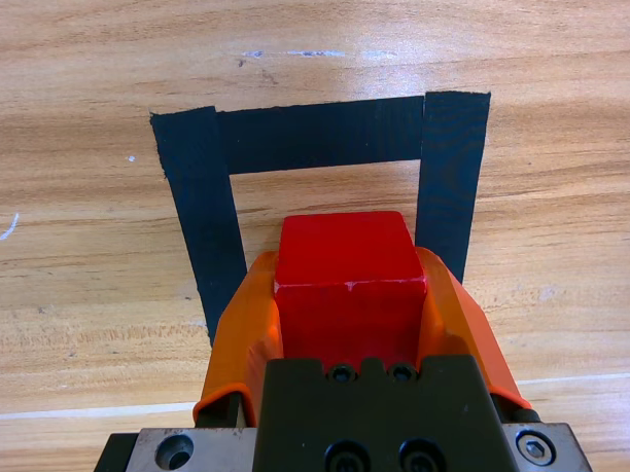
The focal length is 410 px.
| the spot at 383,92 distance from the red cube located at 350,275 | 2.2 inches |
| which nearer the red cube located at 350,275 or the spot at 573,151 | the red cube located at 350,275 |
| the spot at 149,105 camera distance | 4.8 inches |
| Euclidean distance the spot at 573,151 to the spot at 249,133 | 4.1 inches |
| deeper object, the spot at 55,70 vs the spot at 310,370 | the spot at 55,70 |
